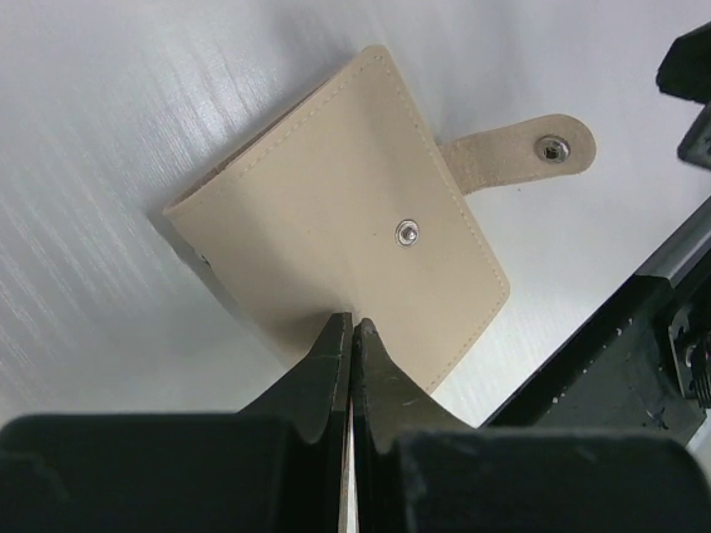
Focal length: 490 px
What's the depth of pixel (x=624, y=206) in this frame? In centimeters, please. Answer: 24.5 centimeters
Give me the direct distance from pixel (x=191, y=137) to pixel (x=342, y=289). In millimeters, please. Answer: 60 millimeters
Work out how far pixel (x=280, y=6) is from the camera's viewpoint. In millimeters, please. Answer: 139 millimeters
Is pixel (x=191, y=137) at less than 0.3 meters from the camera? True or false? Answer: true
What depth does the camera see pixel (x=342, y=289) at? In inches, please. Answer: 5.8 inches
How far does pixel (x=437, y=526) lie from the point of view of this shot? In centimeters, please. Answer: 3.0 centimeters
